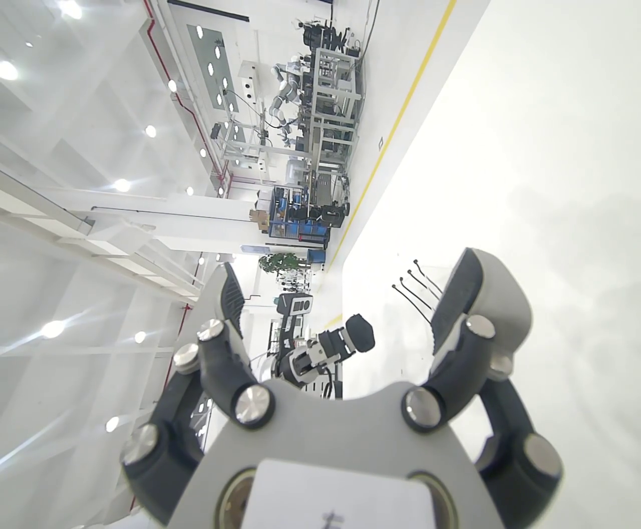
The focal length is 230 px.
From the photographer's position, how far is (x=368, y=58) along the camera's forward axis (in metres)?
3.454

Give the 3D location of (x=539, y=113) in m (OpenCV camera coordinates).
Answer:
(0.172, -0.115, 0.192)

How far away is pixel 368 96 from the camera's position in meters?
3.362

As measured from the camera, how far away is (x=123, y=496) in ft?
14.715

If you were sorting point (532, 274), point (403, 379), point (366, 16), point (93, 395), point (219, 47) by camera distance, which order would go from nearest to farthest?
1. point (532, 274)
2. point (403, 379)
3. point (366, 16)
4. point (93, 395)
5. point (219, 47)

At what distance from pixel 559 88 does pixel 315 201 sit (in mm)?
4492

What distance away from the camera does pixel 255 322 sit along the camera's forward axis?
6401mm

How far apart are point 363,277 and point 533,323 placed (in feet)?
1.568

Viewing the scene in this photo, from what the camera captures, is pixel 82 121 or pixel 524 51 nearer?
pixel 524 51

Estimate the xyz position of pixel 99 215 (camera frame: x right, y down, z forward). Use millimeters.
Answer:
(-4217, -570, 3922)

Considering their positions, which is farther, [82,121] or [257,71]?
[257,71]

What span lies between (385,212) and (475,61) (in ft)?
0.987

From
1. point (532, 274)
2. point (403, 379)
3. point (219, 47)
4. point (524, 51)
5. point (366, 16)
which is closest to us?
point (532, 274)

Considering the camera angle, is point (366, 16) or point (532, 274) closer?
point (532, 274)

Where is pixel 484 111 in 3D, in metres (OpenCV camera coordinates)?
(0.165, -0.155, 0.255)

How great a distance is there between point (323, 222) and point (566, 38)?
4441 mm

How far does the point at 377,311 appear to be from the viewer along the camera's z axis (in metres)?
0.516

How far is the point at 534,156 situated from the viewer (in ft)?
0.632

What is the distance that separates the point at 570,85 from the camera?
170mm

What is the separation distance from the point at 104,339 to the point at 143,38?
5954 millimetres

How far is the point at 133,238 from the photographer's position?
4045 mm

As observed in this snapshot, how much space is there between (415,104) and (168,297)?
23.157ft

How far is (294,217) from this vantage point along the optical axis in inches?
188.97
